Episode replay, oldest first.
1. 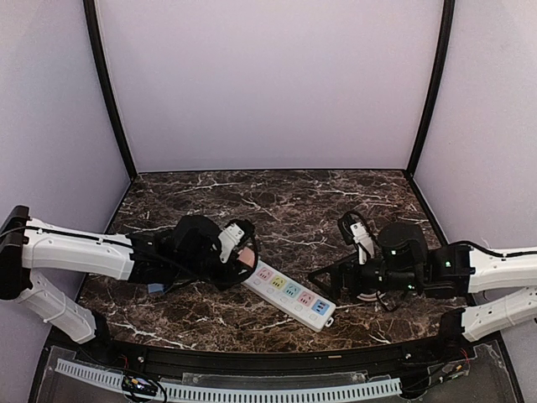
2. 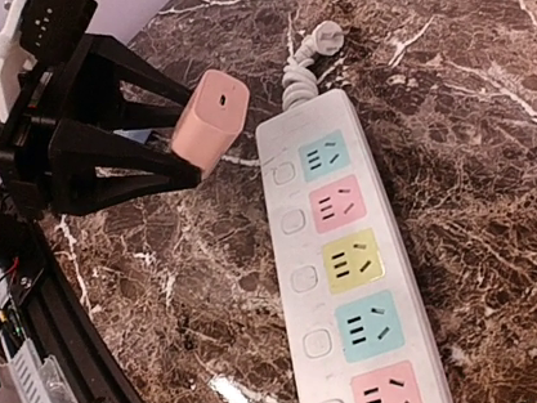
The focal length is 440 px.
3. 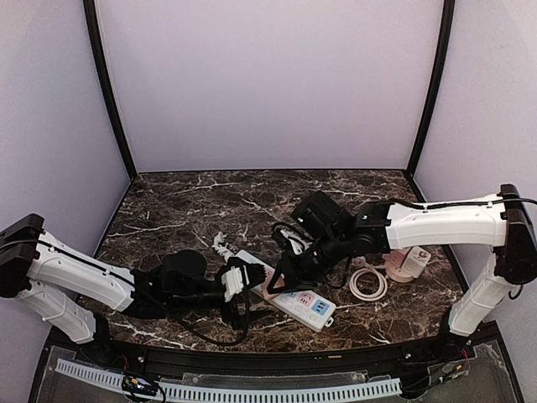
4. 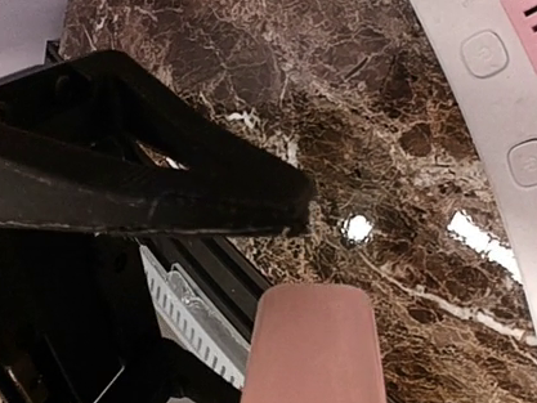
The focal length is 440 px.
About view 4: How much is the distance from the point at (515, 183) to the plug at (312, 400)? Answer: 0.113 meters
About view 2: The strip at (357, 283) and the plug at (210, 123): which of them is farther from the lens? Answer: The strip
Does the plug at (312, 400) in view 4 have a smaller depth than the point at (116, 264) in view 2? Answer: Yes
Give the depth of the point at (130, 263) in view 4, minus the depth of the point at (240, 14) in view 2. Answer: -0.375 meters
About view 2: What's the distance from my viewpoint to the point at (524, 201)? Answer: 0.244 meters
